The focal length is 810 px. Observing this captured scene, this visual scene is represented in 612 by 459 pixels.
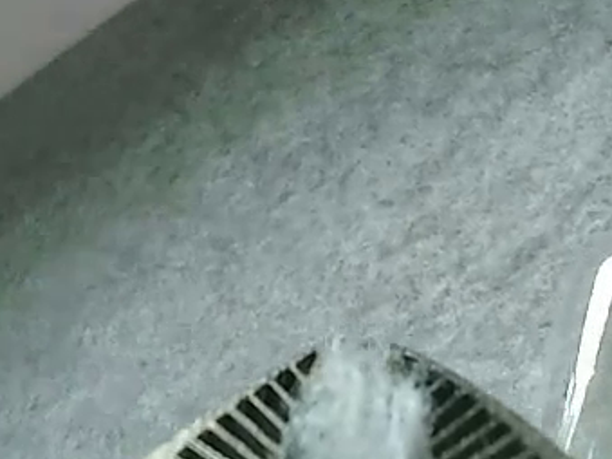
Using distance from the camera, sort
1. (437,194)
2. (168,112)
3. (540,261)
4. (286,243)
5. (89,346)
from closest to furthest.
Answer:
(540,261), (437,194), (286,243), (89,346), (168,112)

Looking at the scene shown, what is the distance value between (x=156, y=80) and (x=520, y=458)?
374 mm

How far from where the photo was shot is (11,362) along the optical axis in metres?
0.40

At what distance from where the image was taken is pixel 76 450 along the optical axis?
1.159ft

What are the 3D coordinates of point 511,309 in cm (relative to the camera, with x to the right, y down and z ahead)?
(6.8, 2.7, 26.5)

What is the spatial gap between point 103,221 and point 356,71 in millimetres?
149

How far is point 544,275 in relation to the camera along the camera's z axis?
10.40 inches

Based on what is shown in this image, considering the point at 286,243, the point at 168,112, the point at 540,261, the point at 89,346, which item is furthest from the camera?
the point at 168,112

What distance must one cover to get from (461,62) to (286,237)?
10.1cm

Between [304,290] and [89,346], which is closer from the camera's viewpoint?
[304,290]

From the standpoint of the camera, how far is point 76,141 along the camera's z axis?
1.506ft

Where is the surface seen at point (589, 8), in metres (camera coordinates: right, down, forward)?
(0.107, -0.084, 0.301)

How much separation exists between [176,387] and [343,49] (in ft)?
0.54

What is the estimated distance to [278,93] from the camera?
38.1 cm

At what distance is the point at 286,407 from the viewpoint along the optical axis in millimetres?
117

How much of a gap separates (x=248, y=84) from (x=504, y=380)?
0.21m

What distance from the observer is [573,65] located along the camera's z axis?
29.4cm

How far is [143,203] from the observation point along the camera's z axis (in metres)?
0.40

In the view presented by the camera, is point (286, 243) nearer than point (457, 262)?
No

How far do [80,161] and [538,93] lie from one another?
10.10 inches

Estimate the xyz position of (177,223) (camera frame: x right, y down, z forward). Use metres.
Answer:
(-0.059, -0.003, 0.381)

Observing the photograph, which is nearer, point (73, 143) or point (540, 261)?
point (540, 261)

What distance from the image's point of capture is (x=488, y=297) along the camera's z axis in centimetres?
27.3
